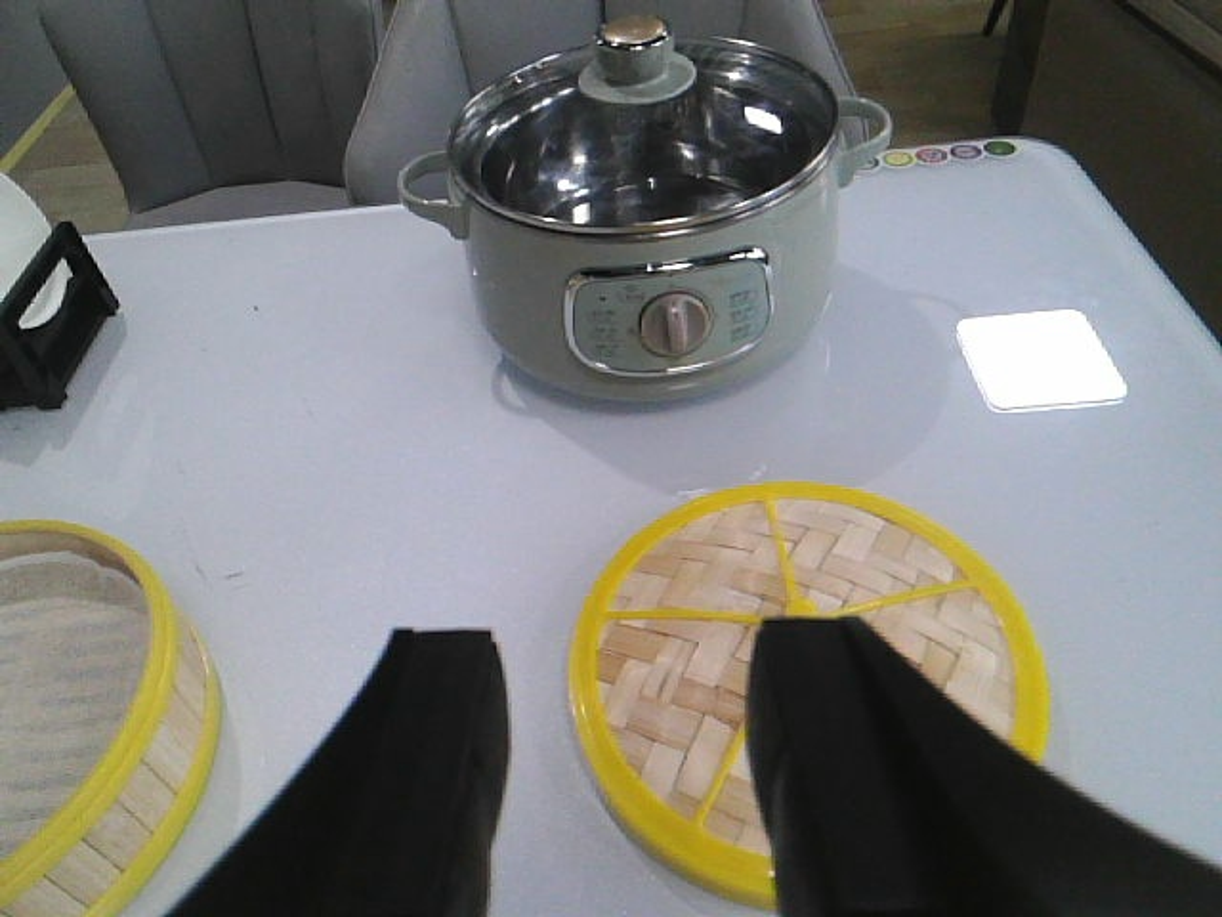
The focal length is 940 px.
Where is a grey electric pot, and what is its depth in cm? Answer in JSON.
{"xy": [642, 239], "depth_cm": 50.3}
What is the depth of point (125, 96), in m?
1.375
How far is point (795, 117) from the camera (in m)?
0.569
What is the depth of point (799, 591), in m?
0.454
